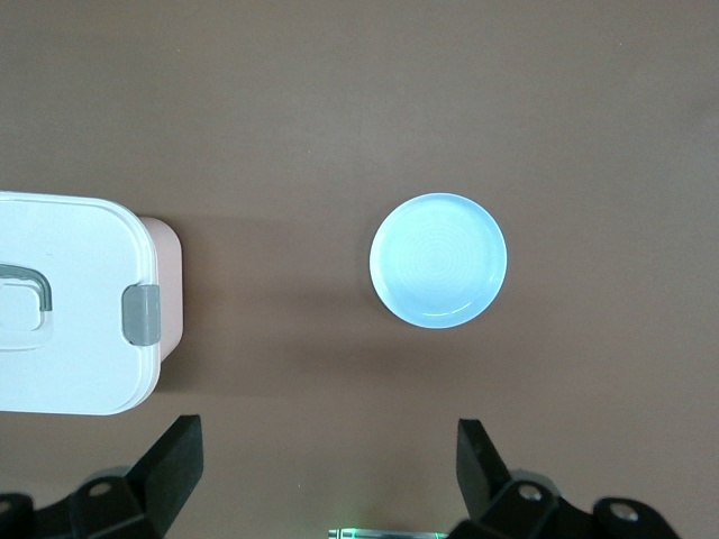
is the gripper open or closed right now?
Open, jaws apart
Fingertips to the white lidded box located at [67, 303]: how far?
420 millimeters
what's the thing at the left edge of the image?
It's a white storage container with a lid, a grey handle and a grey latch.
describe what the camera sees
A white lidded container with grey clips and a round light-blue dish sit on a plain brownish surface, with two black gripper fingers at the bottom edge.
